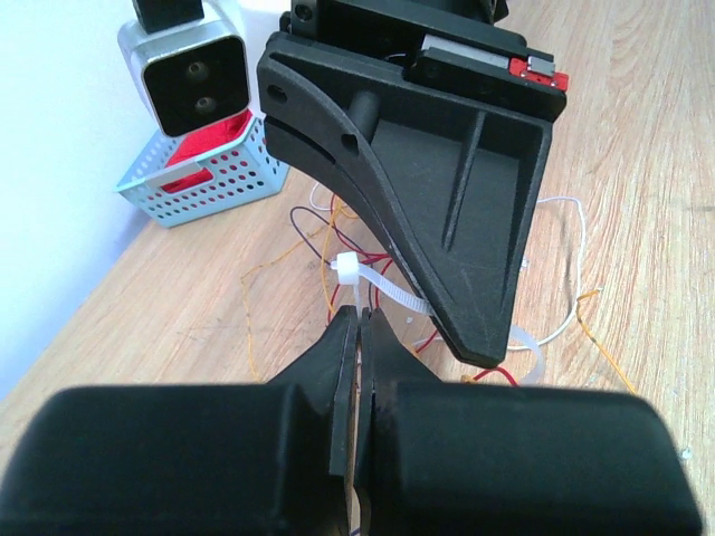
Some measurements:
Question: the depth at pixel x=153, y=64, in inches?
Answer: 5.9 in

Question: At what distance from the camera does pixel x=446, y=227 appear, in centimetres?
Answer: 13.5 cm

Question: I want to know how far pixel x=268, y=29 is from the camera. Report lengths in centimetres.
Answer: 16.2 cm

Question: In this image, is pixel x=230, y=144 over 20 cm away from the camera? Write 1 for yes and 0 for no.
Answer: 1

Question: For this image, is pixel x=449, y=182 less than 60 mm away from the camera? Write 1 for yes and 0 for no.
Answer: 0

